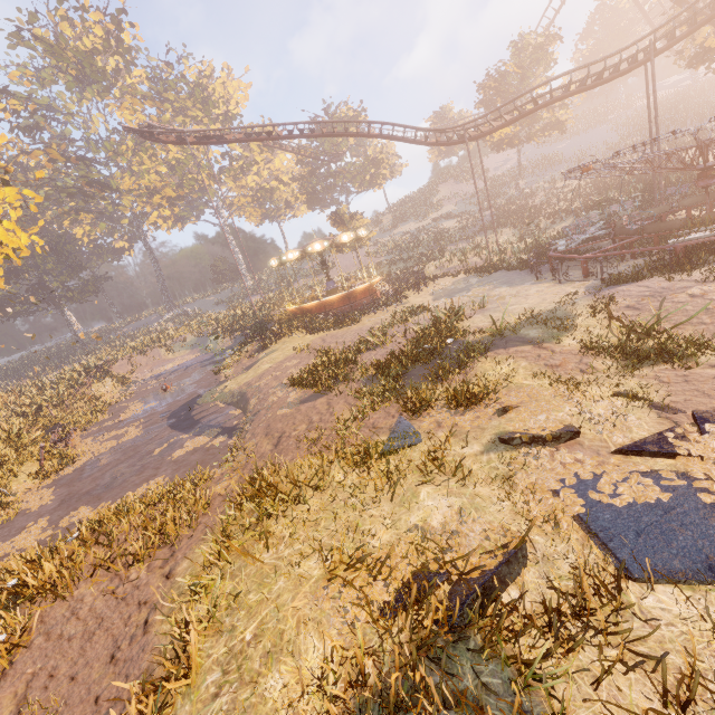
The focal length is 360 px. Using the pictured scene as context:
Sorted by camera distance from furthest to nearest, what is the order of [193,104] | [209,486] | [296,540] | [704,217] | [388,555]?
1. [193,104]
2. [704,217]
3. [209,486]
4. [296,540]
5. [388,555]

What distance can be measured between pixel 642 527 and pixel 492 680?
2463mm

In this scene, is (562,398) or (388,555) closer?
(388,555)

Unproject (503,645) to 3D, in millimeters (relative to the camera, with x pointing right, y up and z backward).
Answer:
(1370, -2703, -3359)

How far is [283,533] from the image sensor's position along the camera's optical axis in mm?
5039

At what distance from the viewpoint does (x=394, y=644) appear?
10.2 ft

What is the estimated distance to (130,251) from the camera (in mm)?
64562

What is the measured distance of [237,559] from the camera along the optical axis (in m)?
4.85

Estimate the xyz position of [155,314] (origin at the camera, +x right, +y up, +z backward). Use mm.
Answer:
(-37757, 8053, -66938)

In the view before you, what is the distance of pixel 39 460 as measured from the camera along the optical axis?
14.1 m

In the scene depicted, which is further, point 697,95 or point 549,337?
point 697,95

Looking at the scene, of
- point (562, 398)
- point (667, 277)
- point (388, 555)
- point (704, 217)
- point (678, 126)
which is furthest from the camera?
point (678, 126)

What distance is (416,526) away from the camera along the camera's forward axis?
4801mm

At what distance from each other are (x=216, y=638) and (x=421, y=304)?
53.9 feet

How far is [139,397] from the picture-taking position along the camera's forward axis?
73.0 ft

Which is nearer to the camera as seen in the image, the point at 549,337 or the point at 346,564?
the point at 346,564

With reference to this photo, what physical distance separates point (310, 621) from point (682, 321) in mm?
9906

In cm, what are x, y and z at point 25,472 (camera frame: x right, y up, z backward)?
(-1241, -427, -1334)

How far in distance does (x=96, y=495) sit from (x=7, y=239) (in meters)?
10.8

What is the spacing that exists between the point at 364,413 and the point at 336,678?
5577 millimetres

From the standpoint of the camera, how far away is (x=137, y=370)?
31.4 metres

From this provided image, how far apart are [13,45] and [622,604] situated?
238ft

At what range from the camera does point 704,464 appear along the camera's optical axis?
4.59 metres
